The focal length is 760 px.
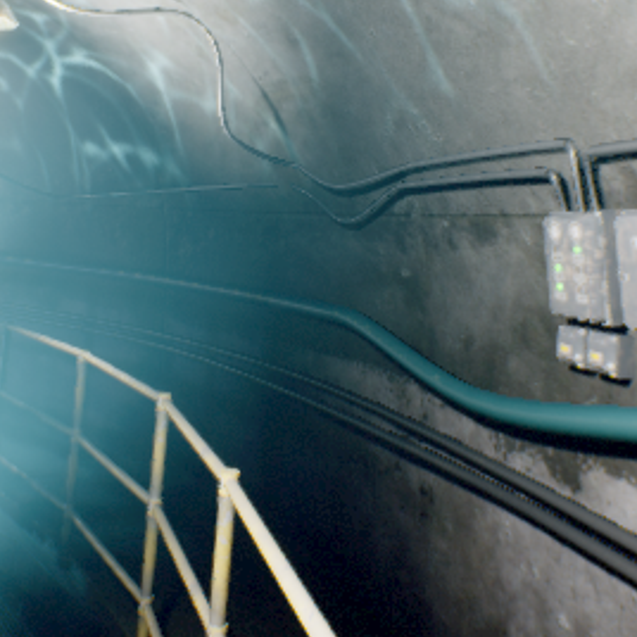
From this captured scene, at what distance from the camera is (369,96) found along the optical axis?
4.07 meters

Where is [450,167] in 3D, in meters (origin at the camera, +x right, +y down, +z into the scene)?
(0.64, -0.76, 3.70)

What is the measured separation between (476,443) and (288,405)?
6.38ft

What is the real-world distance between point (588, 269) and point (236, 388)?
3.74 metres

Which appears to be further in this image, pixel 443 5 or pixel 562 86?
pixel 443 5

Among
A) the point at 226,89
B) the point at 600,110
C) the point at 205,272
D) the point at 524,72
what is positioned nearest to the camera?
the point at 600,110

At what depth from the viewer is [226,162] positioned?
18.9 ft

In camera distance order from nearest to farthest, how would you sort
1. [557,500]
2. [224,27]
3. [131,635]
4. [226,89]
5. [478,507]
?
[557,500], [478,507], [131,635], [224,27], [226,89]

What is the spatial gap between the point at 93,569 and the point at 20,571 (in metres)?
1.69

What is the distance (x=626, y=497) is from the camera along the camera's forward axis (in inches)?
116

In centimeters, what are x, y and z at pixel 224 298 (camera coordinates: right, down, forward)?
(-75, -20, 601)

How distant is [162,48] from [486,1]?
3170 mm

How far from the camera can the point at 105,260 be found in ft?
23.7

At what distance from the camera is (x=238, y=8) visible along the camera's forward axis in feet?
14.2

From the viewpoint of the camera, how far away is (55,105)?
6779 mm

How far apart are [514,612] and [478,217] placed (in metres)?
1.70

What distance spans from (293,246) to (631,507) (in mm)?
2982

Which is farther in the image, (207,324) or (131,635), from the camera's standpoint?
(207,324)

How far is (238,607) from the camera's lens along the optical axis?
15.2 ft

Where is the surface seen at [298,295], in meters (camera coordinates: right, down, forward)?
(-0.15, -0.20, 5.25)

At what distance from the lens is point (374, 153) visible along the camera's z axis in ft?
14.1

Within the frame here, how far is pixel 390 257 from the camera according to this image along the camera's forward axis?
4.45m

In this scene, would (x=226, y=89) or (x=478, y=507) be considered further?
(x=226, y=89)
